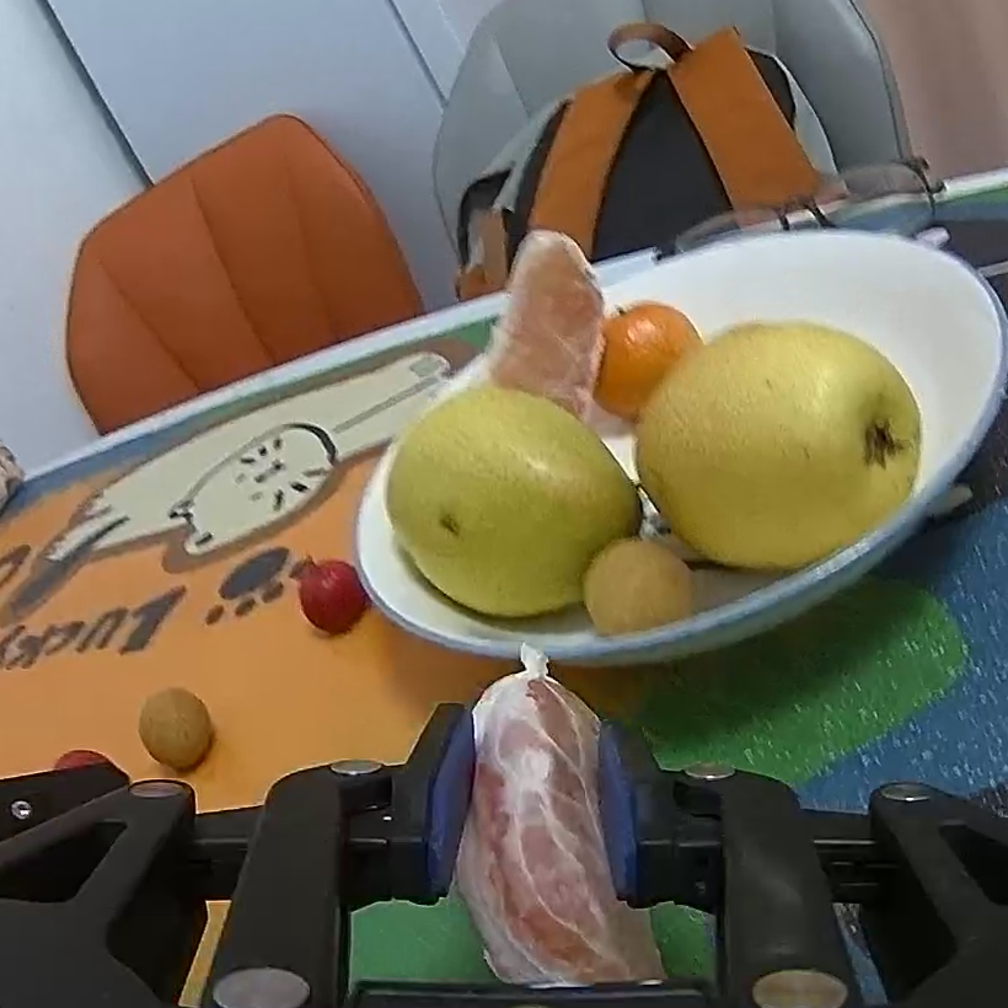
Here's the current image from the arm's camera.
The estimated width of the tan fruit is 27 millimeters.
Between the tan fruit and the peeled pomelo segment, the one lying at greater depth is the tan fruit.
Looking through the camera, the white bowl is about 273 millimeters away.
